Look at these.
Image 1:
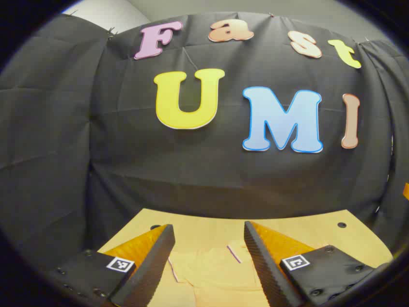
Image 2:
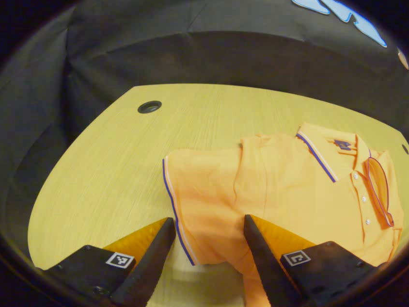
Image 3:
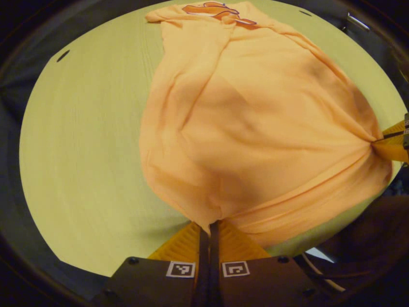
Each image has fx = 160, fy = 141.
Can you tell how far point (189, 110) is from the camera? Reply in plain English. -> That's 139 mm.
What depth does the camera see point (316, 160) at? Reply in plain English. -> Roughly 131 mm.
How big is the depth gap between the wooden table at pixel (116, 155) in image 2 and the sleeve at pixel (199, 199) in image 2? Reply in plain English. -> Just about 64 mm.
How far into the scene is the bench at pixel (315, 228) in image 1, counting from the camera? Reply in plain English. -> Roughly 504 mm from the viewpoint.
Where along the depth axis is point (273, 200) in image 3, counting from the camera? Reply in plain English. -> Its depth is about 131 mm.
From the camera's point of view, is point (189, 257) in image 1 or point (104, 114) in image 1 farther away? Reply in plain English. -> I'd go with point (104, 114) in image 1.
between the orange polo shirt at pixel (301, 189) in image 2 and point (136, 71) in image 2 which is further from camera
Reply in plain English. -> Point (136, 71) in image 2, by depth.
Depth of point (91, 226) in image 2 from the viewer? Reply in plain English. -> It's roughly 137 mm from the lens.
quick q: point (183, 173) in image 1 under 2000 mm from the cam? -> yes
